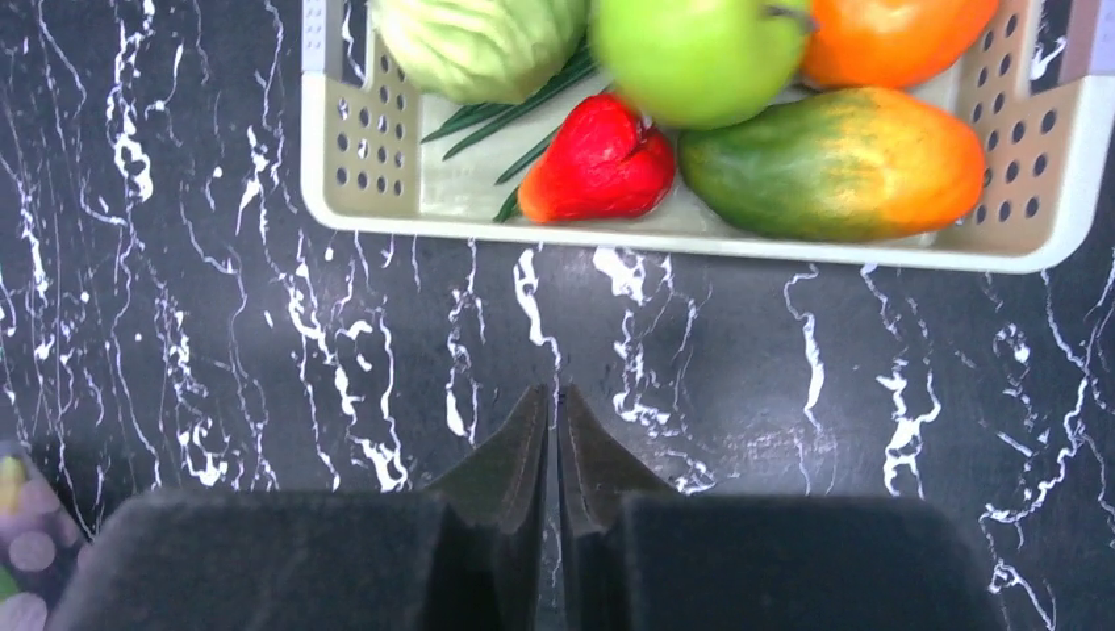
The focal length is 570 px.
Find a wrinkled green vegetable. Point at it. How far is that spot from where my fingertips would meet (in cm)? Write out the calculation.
Where the fingertips would meet: pixel (551, 394), depth ~ 14.9 cm
Wrinkled green vegetable: pixel (477, 49), depth ~ 22.9 cm
Ahead = object depth - fingertip depth = 22.9 - 14.9 = 8.0 cm
Right of the fingertips ~ -3.1 cm
Down from the fingertips ~ -12.9 cm
Straight-line distance = sqrt(ahead**2 + right**2 + down**2) = sqrt(8.0**2 + (-3.1)**2 + (-12.9)**2) = 15.5 cm
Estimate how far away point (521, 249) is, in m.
0.315
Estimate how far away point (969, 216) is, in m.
0.237
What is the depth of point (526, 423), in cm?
11.3
